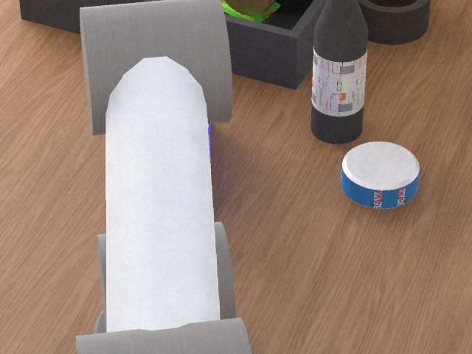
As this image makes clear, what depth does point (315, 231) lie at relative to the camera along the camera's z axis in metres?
1.722

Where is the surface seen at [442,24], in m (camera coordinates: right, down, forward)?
(0.262, -0.194, 2.032)

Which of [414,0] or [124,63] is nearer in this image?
[124,63]

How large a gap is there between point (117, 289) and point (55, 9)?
895mm

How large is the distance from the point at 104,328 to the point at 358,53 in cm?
44.1

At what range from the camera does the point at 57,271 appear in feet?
5.487

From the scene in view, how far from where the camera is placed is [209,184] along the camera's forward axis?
1266 mm

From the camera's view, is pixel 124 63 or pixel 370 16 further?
pixel 370 16

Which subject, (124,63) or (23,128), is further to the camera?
(23,128)

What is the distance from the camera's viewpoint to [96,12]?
134.3cm

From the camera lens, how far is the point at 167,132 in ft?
4.145

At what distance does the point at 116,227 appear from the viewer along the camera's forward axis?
1.217 m

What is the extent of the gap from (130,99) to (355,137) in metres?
0.592

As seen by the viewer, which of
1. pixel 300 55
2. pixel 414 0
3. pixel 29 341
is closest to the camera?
pixel 29 341

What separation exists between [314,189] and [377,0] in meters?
0.381

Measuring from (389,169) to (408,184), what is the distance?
0.028 meters

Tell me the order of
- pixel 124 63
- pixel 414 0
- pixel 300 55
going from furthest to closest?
pixel 414 0 → pixel 300 55 → pixel 124 63

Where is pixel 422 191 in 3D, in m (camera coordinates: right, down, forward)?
(0.208, 0.016, 1.774)

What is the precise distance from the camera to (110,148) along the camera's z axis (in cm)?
128.1

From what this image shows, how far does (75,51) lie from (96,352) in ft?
3.066

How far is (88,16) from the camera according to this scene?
1.338m

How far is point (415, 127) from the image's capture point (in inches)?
73.44

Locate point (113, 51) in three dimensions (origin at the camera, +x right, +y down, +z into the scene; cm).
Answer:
(-10.1, -10.4, 131.8)
